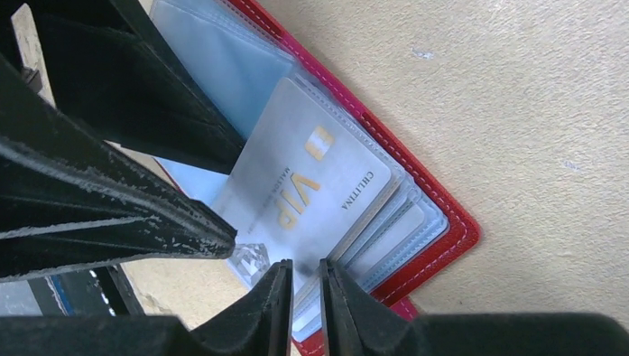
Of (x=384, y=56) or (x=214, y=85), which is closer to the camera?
(x=384, y=56)

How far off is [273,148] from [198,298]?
121 mm

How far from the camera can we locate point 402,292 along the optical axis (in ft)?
0.473

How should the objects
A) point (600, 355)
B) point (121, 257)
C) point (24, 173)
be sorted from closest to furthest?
point (600, 355), point (24, 173), point (121, 257)

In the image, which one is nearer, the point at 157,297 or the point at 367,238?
the point at 367,238

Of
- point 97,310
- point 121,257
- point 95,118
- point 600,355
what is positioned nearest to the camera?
point 600,355

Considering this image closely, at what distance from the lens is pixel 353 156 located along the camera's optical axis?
131 millimetres

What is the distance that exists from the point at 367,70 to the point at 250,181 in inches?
2.47

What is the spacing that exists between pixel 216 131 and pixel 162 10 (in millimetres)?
51

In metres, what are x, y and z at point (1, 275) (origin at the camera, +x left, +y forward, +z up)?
(0.095, 0.117, -0.029)

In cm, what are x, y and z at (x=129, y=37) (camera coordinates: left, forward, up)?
(6.0, 12.7, 4.6)

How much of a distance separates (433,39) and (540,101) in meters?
0.037

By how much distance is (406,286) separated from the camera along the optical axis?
0.143 meters

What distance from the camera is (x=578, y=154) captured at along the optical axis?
0.360 ft

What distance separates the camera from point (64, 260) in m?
0.125

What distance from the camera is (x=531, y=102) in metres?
0.113

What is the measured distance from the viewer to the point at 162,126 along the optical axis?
0.154 metres

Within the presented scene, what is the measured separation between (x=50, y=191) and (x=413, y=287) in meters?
0.121

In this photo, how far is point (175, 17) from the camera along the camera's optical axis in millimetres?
151

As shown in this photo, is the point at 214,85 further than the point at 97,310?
No

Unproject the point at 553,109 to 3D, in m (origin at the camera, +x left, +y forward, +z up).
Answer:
(-0.068, 0.111, 0.019)

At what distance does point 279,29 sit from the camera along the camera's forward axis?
15.2 centimetres

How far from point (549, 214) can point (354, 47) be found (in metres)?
0.083
